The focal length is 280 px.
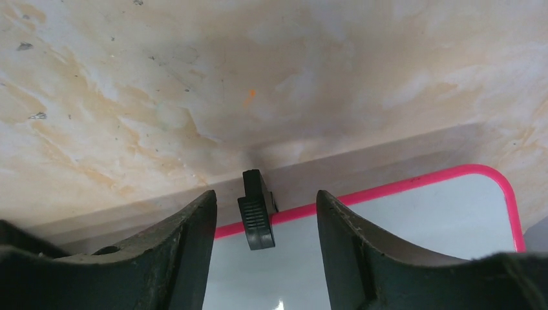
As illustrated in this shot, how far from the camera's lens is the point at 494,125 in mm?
182

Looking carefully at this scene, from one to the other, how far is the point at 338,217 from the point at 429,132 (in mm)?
111

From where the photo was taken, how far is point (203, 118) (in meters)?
0.129

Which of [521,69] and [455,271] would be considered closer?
[455,271]

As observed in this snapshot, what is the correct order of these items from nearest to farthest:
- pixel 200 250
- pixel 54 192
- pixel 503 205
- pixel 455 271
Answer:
pixel 455 271
pixel 200 250
pixel 54 192
pixel 503 205

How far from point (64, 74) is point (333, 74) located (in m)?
0.106

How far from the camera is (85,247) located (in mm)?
189

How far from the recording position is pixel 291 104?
0.437 ft

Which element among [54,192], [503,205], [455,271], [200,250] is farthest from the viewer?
[503,205]

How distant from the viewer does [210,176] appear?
0.528 ft

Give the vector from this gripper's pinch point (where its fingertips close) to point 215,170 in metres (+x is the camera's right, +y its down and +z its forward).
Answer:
(-0.029, -0.013, 0.009)

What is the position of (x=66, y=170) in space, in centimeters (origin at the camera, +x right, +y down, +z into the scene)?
(-10.2, 0.7, 13.5)

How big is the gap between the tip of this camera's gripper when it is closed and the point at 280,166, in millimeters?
25

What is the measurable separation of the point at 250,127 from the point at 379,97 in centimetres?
6.8

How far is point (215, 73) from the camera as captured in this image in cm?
11.3

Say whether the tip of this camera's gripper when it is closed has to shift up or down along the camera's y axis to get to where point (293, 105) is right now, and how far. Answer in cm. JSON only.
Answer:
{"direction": "up", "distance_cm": 4.5}

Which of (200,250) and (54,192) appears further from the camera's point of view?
(54,192)

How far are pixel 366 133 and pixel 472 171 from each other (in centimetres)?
6.6

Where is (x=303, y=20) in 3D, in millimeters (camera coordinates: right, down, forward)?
(11, -51, 104)

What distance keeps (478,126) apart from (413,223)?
78mm

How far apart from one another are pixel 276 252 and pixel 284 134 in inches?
2.75

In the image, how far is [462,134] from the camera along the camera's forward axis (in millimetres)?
182

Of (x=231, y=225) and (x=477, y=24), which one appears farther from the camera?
(x=231, y=225)

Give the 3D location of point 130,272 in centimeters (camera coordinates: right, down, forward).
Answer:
(-2.9, 2.3, 5.6)

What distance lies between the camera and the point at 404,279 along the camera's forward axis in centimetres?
4.9

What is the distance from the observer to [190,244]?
0.095m

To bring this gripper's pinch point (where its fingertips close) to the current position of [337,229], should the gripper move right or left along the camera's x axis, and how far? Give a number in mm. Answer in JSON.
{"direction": "right", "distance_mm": 26}
